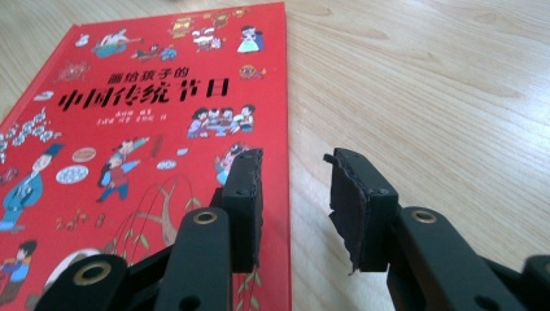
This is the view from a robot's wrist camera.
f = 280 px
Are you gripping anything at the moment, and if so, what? No, nothing between the jaws
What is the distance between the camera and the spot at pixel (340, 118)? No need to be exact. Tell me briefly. 16 centimeters, roughly.
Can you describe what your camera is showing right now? My open black gripper is above a light wood-grain surface, with a red illustrated book with Chinese writing on its cover lying to the left.
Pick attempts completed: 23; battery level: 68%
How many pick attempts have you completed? 23 pick attempts
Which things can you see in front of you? I can see a red illustrated book, a light wood-grain surface and my black gripper jaws.
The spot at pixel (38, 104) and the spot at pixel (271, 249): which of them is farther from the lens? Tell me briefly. The more distant is the spot at pixel (38, 104).
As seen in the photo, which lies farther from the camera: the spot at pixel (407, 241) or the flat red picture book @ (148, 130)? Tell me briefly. Looks like the flat red picture book @ (148, 130).
